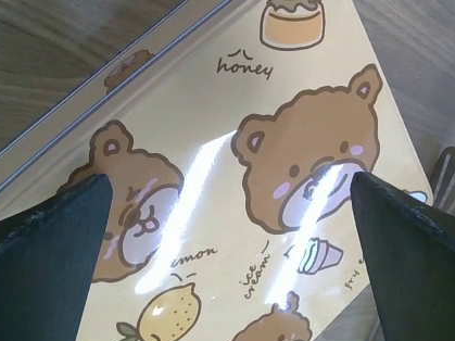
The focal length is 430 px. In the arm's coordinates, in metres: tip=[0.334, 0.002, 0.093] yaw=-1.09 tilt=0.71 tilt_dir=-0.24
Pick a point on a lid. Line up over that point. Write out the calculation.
Lid: at (231, 149)
Spot straight below the gripper: (202, 161)
Offset right in the image ≈ 0.013 m
Offset up in the image ≈ 0.003 m
Image right, in the arm's axes = (cos(yaw), sin(yaw)) = (cos(-1.09), sin(-1.09)) = (0.462, -0.887)
Image up, in the arm's axes = (-sin(yaw), cos(yaw)) = (0.887, 0.462)
Move = offset right · image right + offset up · image up = 0.013 · (0.462, -0.887) + 0.003 · (0.887, 0.462) = (0.009, -0.010) m
Goal = tip + move = (0.334, 0.002) + (0.009, -0.010) = (0.343, -0.008) m
Distance to move = √(0.009² + (-0.010)²) = 0.013 m
Lined up already (within 0.02 m)? 0.013 < 0.02, so yes
